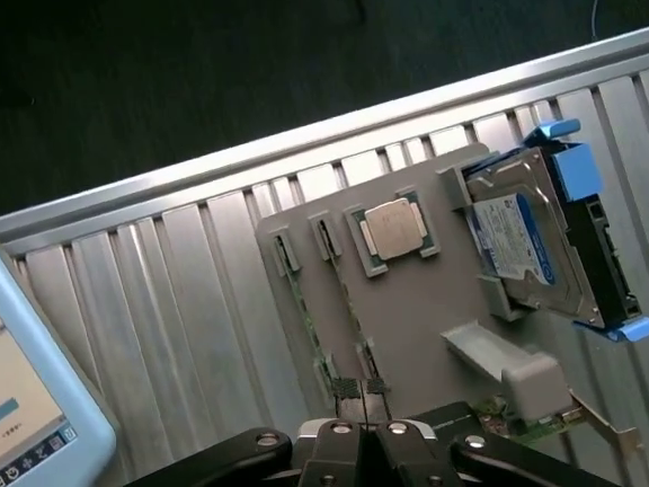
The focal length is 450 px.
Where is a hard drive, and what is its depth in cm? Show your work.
Pixel: (535, 217)
Opposite edges: (519, 150), (569, 315)
Apparent size = sqrt((569 - 519)**2 + (315 - 150)**2) = 172 px
Actual size ~ 10.0 cm
Distance = focal length * actual size / apparent size = 450 * 10.0 / 172 = 26.2 cm
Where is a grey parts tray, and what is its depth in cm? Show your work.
Pixel: (396, 306)
Opposite edges: (289, 338), (481, 270)
Apparent size = sqrt((481 - 289)**2 + (338 - 270)**2) = 204 px
Actual size ~ 17.2 cm
Distance = focal length * actual size / apparent size = 450 * 17.2 / 204 = 37.9 cm
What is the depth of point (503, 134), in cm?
38.8
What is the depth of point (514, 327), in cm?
37.3
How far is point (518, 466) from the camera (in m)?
0.091
